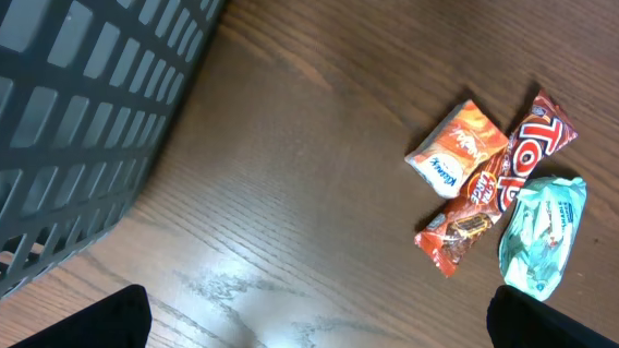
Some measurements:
<question>Point (x=249, y=62): more than 5.5in from the lens or not?</question>
<answer>Yes</answer>
<question>Point (x=520, y=217): more than 6in from the lens or not?</question>
<answer>Yes</answer>
<question>Point (x=193, y=58): more than 30in from the lens or not?</question>
<answer>No</answer>
